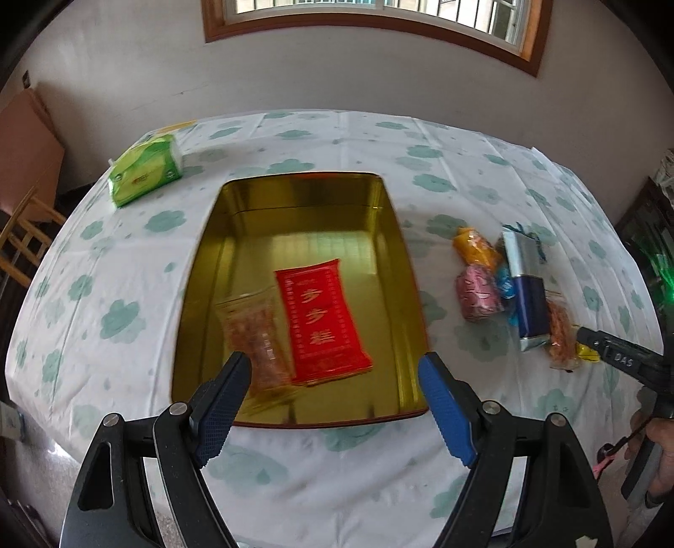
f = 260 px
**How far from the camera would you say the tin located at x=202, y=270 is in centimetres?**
21.0 cm

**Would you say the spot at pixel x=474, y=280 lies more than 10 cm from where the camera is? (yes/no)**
Yes

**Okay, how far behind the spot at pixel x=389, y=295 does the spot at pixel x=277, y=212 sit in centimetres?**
5.5 cm

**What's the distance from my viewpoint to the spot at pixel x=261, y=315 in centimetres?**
20.3 cm

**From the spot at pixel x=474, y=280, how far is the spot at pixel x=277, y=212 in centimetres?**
22.6 cm

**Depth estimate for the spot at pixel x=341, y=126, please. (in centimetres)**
43.4 cm

